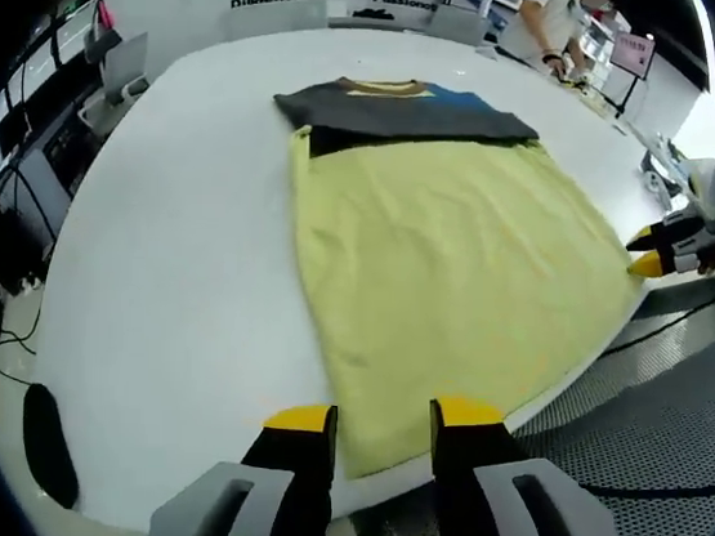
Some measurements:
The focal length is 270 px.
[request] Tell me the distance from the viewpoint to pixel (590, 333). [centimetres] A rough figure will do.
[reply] About 15 centimetres
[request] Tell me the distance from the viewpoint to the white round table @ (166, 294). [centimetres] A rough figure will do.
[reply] About 15 centimetres
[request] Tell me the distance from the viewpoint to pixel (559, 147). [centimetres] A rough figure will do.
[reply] About 33 centimetres
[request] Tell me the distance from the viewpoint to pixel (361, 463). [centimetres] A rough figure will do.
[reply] About 11 centimetres
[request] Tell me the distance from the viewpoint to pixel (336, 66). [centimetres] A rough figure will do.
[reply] About 40 centimetres
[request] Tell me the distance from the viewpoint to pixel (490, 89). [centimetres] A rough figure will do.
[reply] About 43 centimetres
